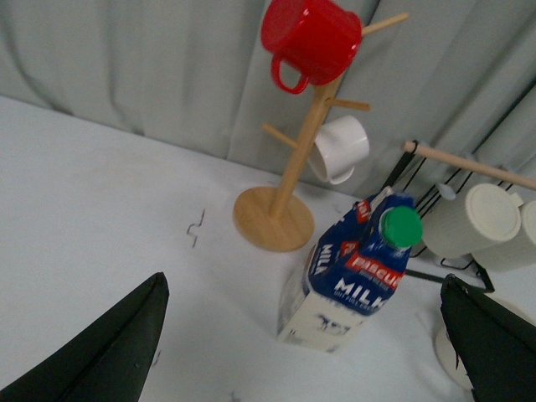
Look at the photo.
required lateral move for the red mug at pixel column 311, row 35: Right
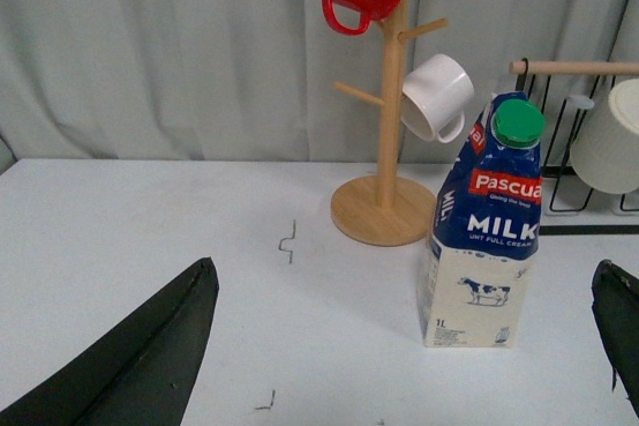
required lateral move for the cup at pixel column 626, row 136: Right
